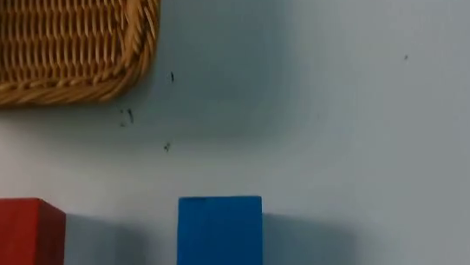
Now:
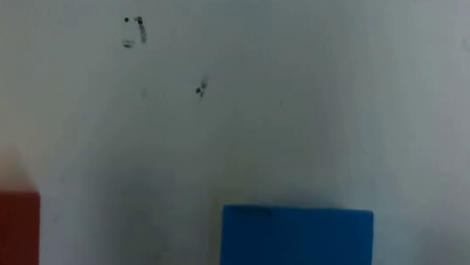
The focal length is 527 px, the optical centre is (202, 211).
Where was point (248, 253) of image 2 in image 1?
[193, 223]
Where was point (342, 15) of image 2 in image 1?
[248, 103]
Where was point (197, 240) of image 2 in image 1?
[167, 238]
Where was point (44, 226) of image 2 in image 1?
[69, 235]
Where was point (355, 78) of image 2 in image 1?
[258, 138]
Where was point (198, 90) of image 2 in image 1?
[165, 148]
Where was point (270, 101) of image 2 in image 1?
[209, 152]
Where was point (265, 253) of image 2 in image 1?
[203, 222]
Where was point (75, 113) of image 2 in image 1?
[90, 165]
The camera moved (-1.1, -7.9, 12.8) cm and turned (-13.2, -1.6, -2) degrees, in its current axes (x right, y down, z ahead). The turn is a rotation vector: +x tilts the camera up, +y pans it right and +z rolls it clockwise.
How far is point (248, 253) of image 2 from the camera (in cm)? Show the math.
In image 1: (193, 223)
Lens distortion: small
Corrected for the turn = (193, 223) rotated by (13.2, 1.6, 2) degrees = (209, 100)
Parallax in y = 100 - 253 = -153 px
Pixels from centre = 100 - 211 = -111 px
Depth = (focal length * move down - pixels from centre * move ahead) / parallax = (527 * (-7.9) - (-111) * 12.8) / (-153) = (-4163.3 - (-1420.8)) / (-153) = -2742.5 / (-153) = 17.9 cm
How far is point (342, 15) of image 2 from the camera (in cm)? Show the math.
In image 1: (248, 103)
Lens distortion: small
Corrected for the turn = (248, 103) rotated by (13.2, 1.6, 2) degrees = (273, -31)
Parallax in x = 273 - 342 = -69 px
Pixels from centre = 273 - 202 = 71 px
Depth = (focal length * move right - pixels from centre * move ahead) / parallax = (527 * (-1.1) - 71 * 12.8) / (-69) = (-579.7 - 908.8) / (-69) = -1488.5 / (-69) = 21.6 cm
